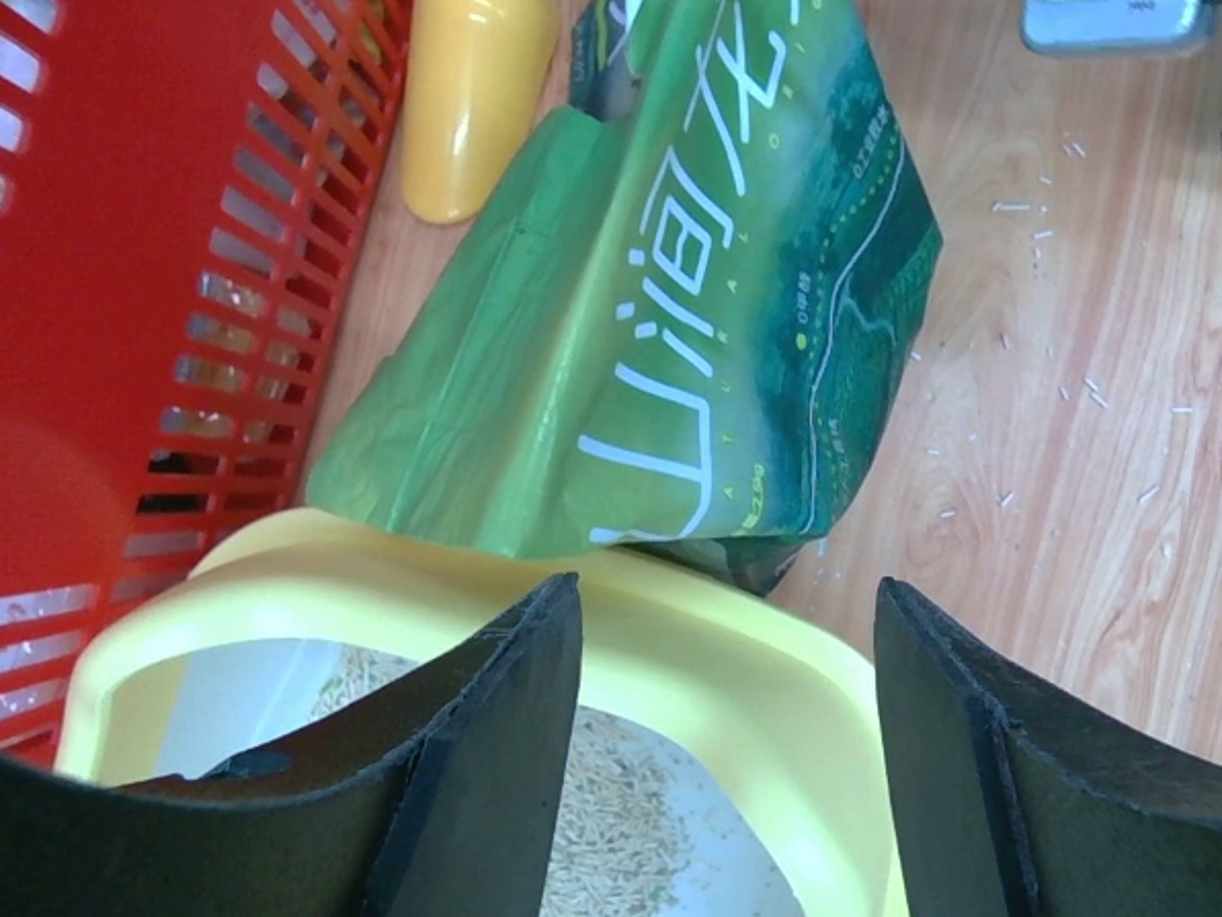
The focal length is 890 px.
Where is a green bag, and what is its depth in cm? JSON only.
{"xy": [630, 394], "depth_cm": 20.1}
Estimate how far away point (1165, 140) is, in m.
0.376
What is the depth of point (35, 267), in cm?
22.8
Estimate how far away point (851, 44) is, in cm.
25.9
